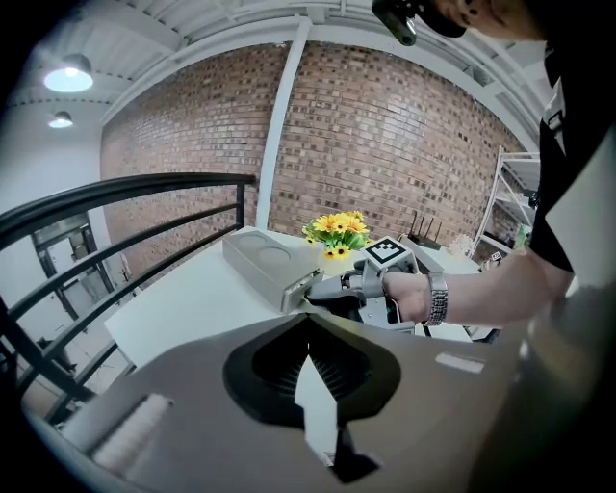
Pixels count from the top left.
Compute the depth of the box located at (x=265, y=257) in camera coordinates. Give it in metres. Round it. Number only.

0.31

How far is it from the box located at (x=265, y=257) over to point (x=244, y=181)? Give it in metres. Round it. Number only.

0.97

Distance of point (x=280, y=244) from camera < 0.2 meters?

No

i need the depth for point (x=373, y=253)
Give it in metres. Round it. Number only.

0.23

